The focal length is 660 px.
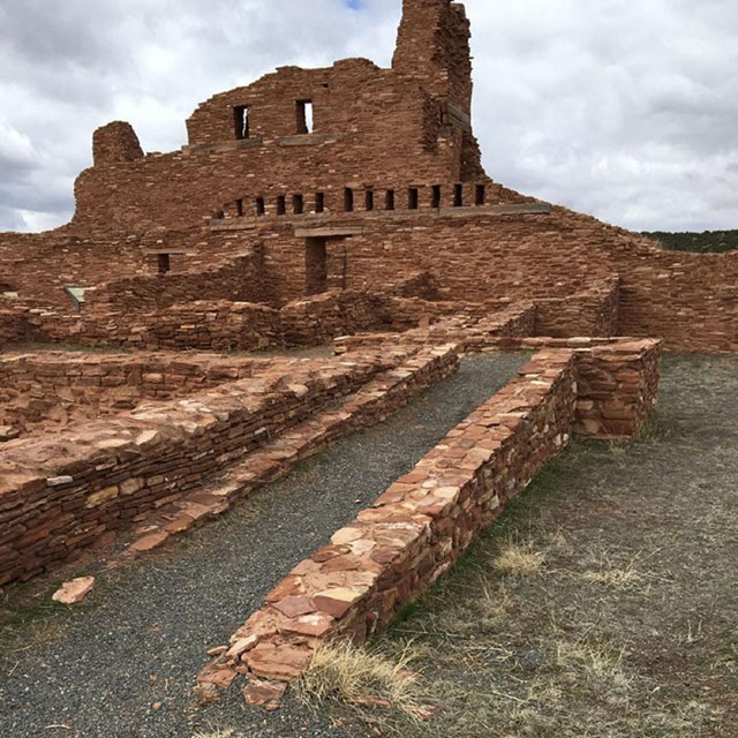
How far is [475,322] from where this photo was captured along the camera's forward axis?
532 inches

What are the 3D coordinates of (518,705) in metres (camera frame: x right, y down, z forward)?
(0.71, 1.59, 3.12)

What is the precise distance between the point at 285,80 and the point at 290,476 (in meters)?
19.3

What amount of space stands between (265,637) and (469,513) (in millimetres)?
2449

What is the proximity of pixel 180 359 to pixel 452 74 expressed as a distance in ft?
52.7

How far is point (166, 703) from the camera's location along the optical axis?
2.99m

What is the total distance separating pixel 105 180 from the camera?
24.9 meters

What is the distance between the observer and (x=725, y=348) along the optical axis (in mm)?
15539

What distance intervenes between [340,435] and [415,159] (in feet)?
45.6

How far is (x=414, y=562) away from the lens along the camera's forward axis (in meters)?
4.23

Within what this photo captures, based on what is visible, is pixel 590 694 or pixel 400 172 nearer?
pixel 590 694

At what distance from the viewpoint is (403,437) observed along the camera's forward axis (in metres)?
7.33

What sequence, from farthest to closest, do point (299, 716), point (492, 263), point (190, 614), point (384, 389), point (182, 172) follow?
point (182, 172) → point (492, 263) → point (384, 389) → point (190, 614) → point (299, 716)

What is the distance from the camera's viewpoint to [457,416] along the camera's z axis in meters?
7.97

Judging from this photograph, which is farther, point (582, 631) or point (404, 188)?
point (404, 188)

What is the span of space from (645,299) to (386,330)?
21.3ft

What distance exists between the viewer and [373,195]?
19656mm

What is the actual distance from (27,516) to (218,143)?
2108 centimetres

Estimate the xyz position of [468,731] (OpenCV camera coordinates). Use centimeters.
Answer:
(44, 159, 288)

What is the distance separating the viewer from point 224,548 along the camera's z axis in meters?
4.77

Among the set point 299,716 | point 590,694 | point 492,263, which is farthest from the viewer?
point 492,263

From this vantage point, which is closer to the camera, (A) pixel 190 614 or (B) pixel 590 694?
(B) pixel 590 694

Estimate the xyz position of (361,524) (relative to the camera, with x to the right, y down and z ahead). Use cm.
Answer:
(-5, 105, 444)
